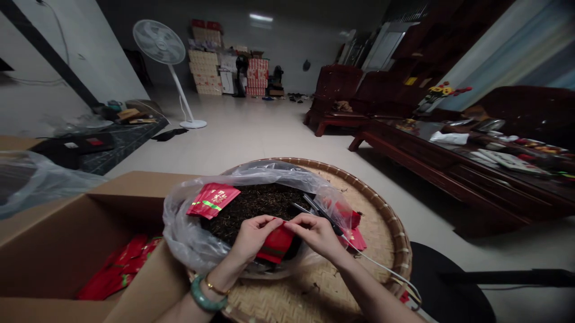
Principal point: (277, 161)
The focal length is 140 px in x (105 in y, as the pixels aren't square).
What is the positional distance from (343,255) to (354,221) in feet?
0.78

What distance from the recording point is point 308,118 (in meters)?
2.28

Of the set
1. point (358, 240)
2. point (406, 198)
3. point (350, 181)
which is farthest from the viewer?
point (406, 198)

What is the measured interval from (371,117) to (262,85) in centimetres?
331.8

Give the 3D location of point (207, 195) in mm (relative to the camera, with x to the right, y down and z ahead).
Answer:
(-198, 127, 396)

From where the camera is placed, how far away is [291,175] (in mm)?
464

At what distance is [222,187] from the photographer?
0.42m

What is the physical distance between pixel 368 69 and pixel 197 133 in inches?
162.32

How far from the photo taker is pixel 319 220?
0.27m

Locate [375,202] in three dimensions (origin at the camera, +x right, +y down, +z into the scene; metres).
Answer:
(0.383, 0.216, 0.550)

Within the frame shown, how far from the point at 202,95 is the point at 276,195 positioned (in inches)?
172.27

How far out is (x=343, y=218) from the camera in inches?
16.40

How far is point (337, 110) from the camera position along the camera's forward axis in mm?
2063

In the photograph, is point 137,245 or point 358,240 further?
point 137,245

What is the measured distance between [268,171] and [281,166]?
10.4 centimetres

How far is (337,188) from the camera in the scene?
656mm

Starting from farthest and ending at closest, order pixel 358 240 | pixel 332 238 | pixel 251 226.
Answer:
1. pixel 358 240
2. pixel 251 226
3. pixel 332 238

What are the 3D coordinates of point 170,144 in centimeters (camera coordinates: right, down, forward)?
(-119.7, -24.3, 157.0)

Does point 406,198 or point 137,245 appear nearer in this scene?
point 137,245

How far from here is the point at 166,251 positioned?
0.35 metres

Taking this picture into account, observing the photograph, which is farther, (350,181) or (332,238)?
(350,181)

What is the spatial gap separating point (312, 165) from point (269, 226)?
0.52 m

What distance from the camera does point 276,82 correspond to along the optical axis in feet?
15.03
